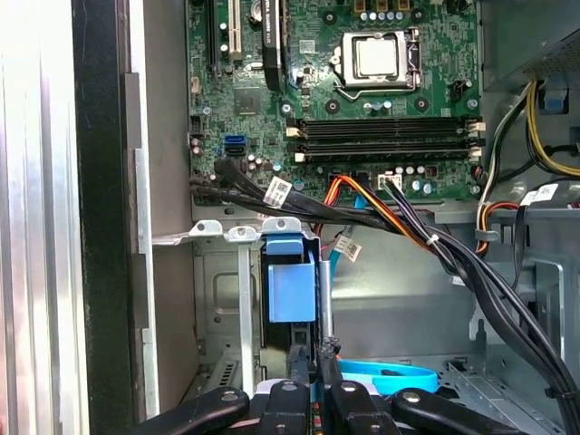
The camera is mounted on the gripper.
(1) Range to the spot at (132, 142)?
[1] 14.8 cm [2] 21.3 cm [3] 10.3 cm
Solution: 1
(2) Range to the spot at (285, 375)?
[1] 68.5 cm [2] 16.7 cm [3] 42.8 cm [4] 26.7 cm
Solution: 2
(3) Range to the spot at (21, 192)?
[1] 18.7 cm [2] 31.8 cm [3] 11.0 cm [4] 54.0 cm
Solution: 2
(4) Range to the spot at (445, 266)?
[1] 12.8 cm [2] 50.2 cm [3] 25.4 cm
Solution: 3
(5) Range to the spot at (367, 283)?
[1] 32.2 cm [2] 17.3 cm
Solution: 1
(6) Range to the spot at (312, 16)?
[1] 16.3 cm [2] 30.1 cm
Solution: 2
